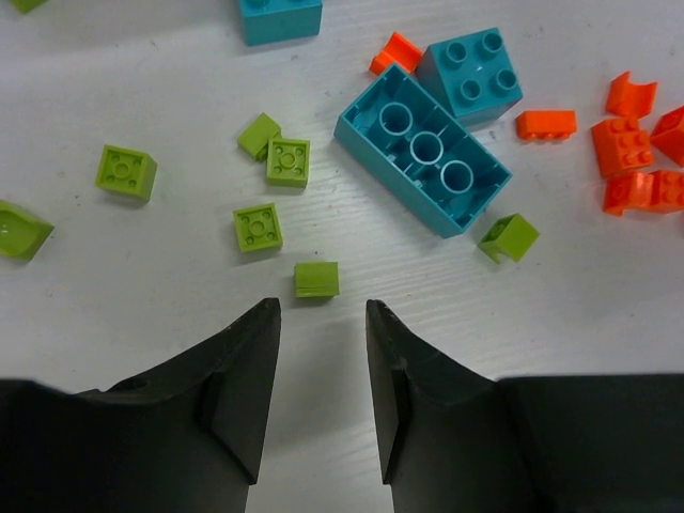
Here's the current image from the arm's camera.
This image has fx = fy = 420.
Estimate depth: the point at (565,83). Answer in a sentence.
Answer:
The camera sees the point at (565,83) at a depth of 19.3 centimetres.
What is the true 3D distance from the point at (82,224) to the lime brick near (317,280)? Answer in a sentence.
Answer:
The vector from the point at (82,224) to the lime brick near (317,280) has a length of 9.4 centimetres.
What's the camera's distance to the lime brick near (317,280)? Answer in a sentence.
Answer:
The lime brick near (317,280) has a depth from the camera of 15.6 centimetres.
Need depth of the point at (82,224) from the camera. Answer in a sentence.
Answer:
The distance between the camera and the point at (82,224) comes out to 16.1 centimetres.
